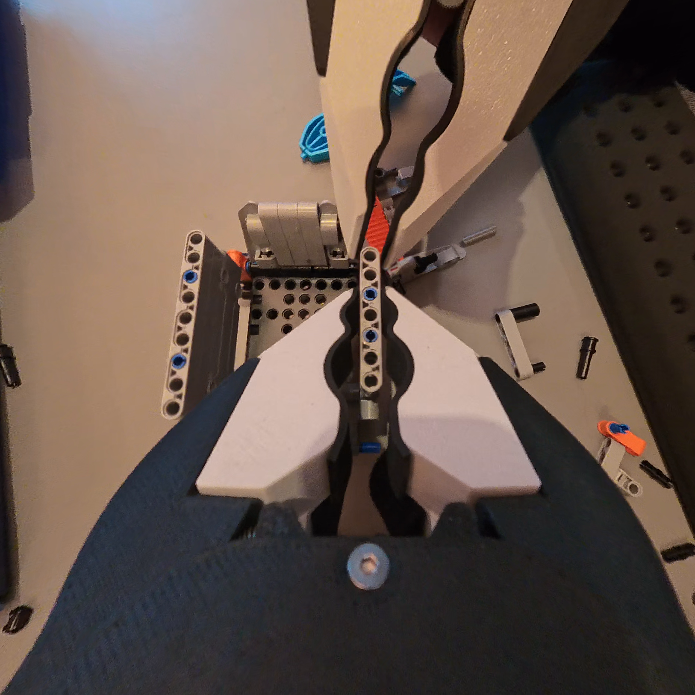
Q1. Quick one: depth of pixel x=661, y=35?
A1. 18.7 cm

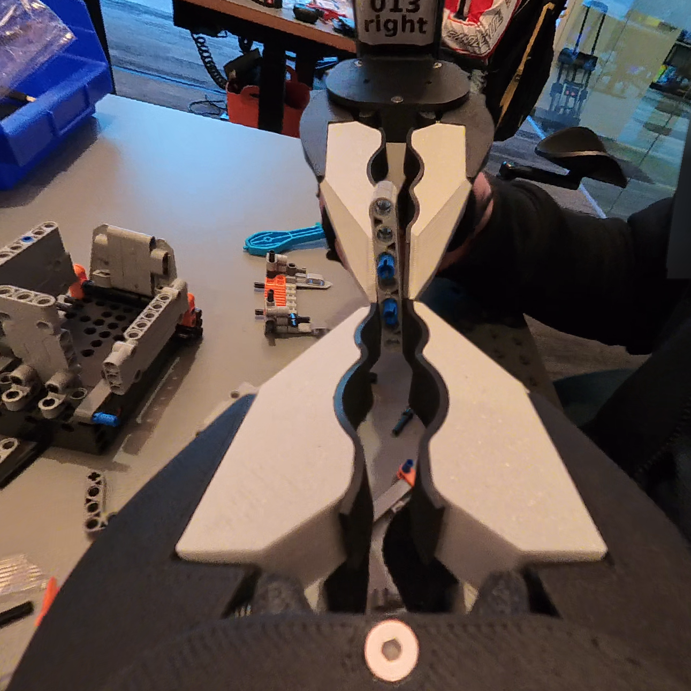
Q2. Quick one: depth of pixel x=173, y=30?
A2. 330.1 cm

